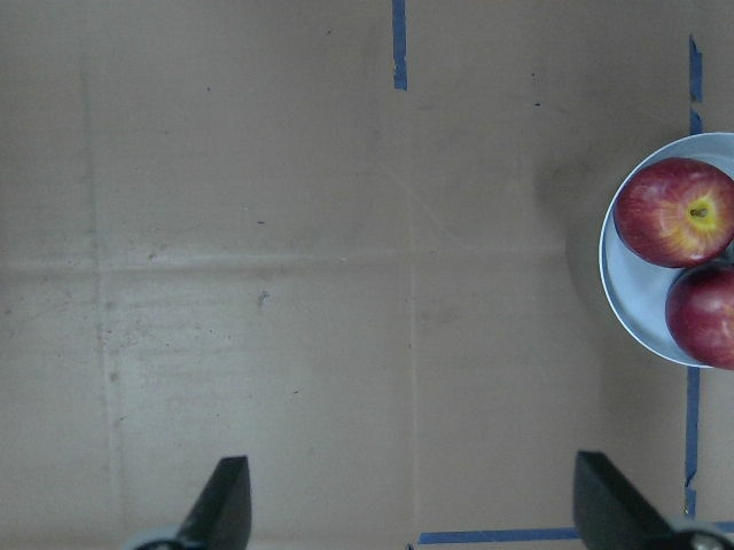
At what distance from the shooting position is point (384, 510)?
1.469 ft

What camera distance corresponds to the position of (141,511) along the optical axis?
44.5cm

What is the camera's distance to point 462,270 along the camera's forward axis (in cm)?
43.2

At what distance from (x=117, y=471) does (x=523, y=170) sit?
1.363 feet

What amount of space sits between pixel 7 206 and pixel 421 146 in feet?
1.097

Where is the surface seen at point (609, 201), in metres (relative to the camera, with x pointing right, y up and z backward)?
(0.195, 0.061, -0.429)

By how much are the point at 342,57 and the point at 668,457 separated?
1.395ft

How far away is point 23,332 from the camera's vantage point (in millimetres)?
432

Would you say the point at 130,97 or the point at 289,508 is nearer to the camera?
the point at 130,97

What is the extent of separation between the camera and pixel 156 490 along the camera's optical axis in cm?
44.4

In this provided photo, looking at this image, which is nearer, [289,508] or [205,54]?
[205,54]

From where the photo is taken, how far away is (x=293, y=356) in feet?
1.432

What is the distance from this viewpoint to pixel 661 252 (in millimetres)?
374

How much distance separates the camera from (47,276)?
0.428m

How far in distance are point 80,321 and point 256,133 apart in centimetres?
20.9

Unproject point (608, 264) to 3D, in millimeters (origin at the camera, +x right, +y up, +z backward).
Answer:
(192, 10, -425)
